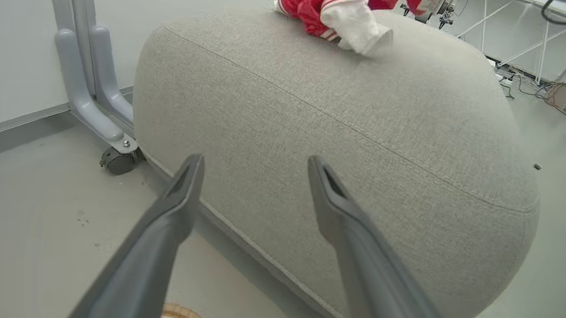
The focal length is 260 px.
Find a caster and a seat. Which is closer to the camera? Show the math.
Caster: at (119, 161), depth: about 53.1 cm
Seat: at (333, 125), depth: about 26.1 cm
Comparison: 26.1 < 53.1
Closer: seat
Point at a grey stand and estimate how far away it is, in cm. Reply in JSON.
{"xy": [83, 46], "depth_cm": 53.2}
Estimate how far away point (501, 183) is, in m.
0.225
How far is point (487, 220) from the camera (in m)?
0.215
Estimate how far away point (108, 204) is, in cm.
48.7
